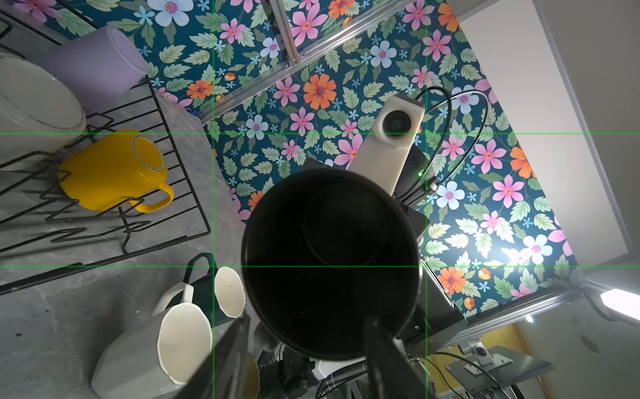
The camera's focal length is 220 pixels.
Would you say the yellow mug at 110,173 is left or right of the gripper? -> The answer is left.
